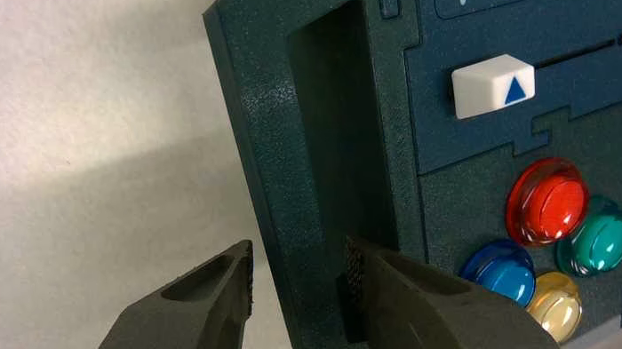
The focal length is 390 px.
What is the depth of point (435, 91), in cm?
11.0
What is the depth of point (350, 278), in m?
0.13
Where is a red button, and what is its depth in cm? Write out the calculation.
Pixel: (555, 205)
Edge pixels: (546, 158), (546, 244)
Size in pixels = 244 - 158 = 86 px
Real size ~ 3.0 cm
Distance from the camera = focal length * real size / size in pixels = 390 * 3.0 / 86 = 13.6 cm
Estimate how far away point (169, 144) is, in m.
0.17
